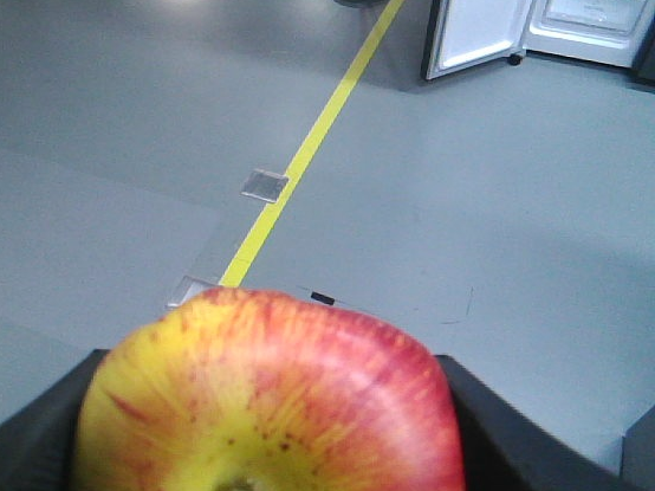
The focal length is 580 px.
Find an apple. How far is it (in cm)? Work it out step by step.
Pixel: (261, 420)
Edge pixels: (78, 419), (455, 419)
Span in the image = 455 - 78 = 377 px
Physical span: about 6.4 cm
Depth = focal length * physical span / span in the image = 580 * 6.4 / 377 = 9.8 cm
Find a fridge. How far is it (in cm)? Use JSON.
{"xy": [480, 21], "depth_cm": 188.8}
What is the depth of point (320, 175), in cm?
179.3
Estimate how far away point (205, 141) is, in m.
1.927
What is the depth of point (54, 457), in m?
0.090
